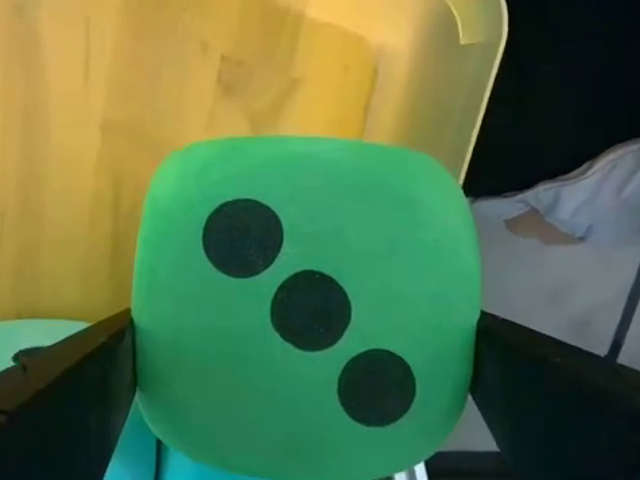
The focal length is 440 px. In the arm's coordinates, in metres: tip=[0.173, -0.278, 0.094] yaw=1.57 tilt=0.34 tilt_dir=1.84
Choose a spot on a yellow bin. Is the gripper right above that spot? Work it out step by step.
Yellow bin: at (14, 105)
Where the gripper would land: (302, 322)
Offset right in the picture ≈ -0.077 m
Offset up in the picture ≈ 0.057 m
Picture right, in the arm's axes = (cos(yaw), sin(yaw)) = (cos(1.57), sin(1.57)) = (0.001, 1.000)
Picture up, in the arm's axes = (-sin(yaw), cos(yaw)) = (-1.000, 0.001)
Move = offset right × picture right + offset up × picture up = -0.077 × (0.001, 1.000) + 0.057 × (-1.000, 0.001) = (-0.057, -0.077) m
New position = tip + move = (0.173, -0.278) + (-0.057, -0.077) = (0.116, -0.355) m
Length of the move = √((-0.057)² + (-0.077)²) = 0.096 m
Lined up (within 0.02 m)? 0.096 ≥ 0.02, so no
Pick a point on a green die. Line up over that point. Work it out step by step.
Green die: at (307, 282)
Where the gripper would land: (302, 322)
Offset right in the picture ≈ -0.004 m
Offset up in the picture ≈ 0.015 m
Picture right, in the arm's axes = (cos(yaw), sin(yaw)) = (cos(1.57), sin(1.57)) = (0.001, 1.000)
Picture up, in the arm's axes = (-sin(yaw), cos(yaw)) = (-1.000, 0.001)
Move = offset right × picture right + offset up × picture up = -0.004 × (0.001, 1.000) + 0.015 × (-1.000, 0.001) = (-0.015, -0.004) m
New position = tip + move = (0.173, -0.278) + (-0.015, -0.004) = (0.158, -0.282) m
Length of the move = √((-0.015)² + (-0.004)²) = 0.016 m
Lined up already (within 0.02 m)? 0.016 < 0.02, so yes
